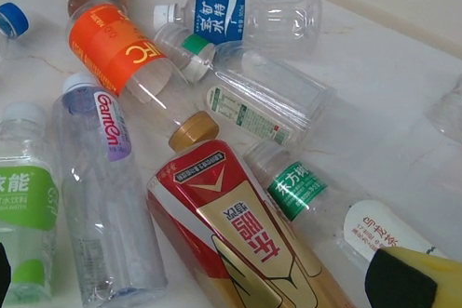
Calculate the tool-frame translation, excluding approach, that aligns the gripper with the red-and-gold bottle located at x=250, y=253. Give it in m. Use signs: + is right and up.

[0.035, -0.078]

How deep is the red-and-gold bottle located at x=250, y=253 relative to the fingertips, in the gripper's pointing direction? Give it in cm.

8.1

